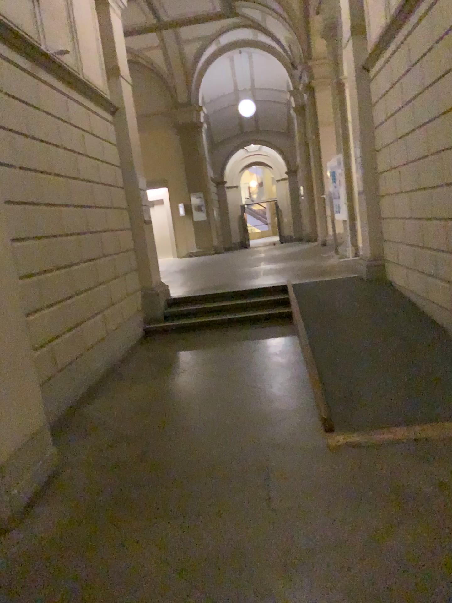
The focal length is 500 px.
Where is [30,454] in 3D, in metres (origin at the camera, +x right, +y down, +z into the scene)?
(-1.08, 0.89, 2.78)

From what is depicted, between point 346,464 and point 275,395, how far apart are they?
1187 mm

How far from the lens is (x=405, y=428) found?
303 cm

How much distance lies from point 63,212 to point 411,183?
333 cm

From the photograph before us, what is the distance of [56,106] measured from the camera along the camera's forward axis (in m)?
4.64

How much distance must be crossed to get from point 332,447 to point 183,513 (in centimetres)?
98

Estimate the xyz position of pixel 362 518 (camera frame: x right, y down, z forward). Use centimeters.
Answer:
(62, 101, 225)

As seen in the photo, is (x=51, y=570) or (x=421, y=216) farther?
(x=421, y=216)

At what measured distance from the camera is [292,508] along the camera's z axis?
2391 mm

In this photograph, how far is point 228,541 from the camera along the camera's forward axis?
2.21 metres

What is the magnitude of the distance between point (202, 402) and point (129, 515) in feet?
4.90

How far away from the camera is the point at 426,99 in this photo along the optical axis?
4.31 metres

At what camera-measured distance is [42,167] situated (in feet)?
13.7

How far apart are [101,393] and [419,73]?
4.02m

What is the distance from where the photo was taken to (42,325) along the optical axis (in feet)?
13.0

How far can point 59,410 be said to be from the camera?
3922mm

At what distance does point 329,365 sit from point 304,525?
6.48ft

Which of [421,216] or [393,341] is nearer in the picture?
[393,341]

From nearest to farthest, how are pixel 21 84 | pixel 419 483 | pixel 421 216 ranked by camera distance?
pixel 419 483
pixel 21 84
pixel 421 216

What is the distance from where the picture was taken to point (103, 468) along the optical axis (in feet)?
10.0

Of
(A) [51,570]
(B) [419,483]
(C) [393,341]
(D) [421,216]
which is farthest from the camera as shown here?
(D) [421,216]

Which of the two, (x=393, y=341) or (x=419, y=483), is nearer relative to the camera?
(x=419, y=483)

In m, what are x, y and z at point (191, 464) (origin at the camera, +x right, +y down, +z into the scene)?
(-0.20, 1.01, 2.97)
